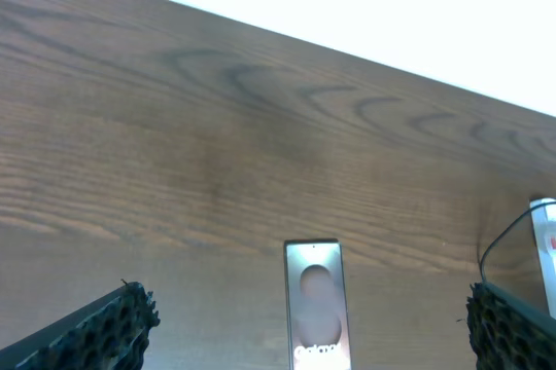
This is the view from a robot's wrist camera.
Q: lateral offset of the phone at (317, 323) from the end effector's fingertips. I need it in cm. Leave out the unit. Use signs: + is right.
+1.8
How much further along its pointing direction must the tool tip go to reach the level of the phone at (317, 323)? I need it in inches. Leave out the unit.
9.0
